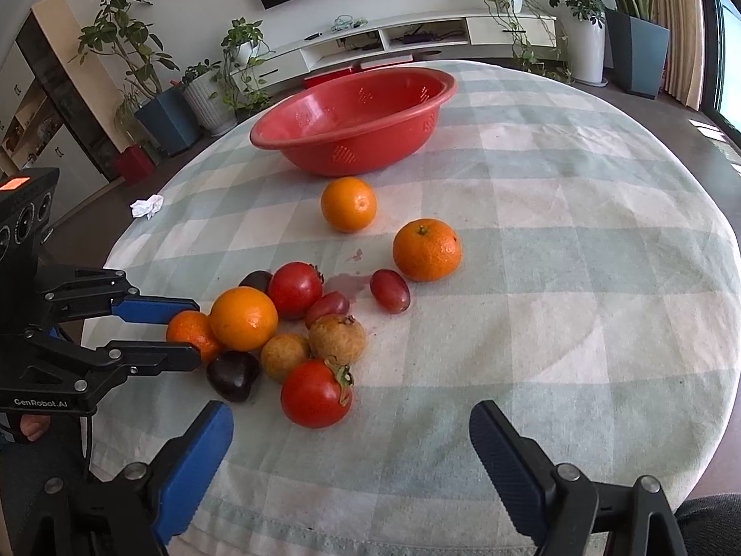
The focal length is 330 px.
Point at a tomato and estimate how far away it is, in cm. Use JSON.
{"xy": [316, 396], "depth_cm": 13.7}
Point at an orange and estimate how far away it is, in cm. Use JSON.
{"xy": [427, 249], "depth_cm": 16.5}
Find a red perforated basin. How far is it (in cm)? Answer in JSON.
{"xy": [346, 135], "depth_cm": 19.8}
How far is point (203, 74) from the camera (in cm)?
164.0
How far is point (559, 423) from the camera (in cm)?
11.8
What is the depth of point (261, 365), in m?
0.169
